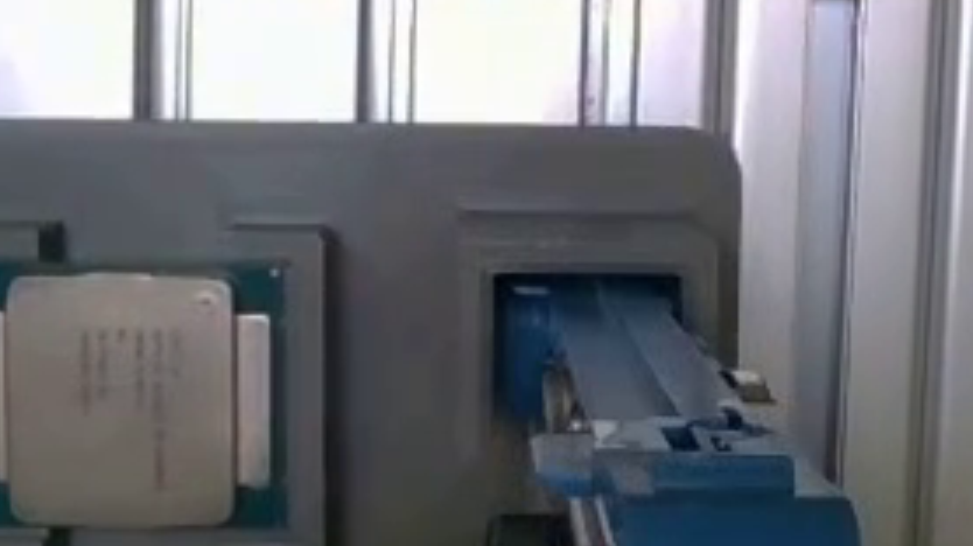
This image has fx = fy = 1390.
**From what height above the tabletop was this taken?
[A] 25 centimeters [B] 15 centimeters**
A

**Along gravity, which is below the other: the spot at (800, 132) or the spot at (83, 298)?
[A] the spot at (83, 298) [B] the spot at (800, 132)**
B

